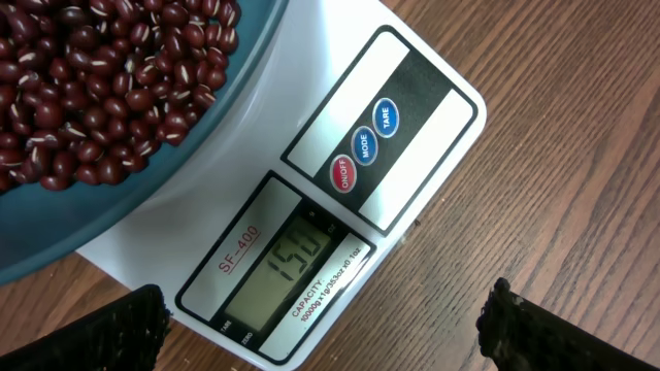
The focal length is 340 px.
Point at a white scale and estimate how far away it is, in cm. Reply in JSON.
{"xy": [260, 238], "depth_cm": 13.6}
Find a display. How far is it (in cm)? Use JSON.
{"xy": [301, 243], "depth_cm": 14.0}
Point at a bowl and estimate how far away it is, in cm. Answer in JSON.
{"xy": [88, 206], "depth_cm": 9.2}
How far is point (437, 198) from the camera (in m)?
0.159
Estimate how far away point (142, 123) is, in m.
0.102
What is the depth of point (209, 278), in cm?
13.6
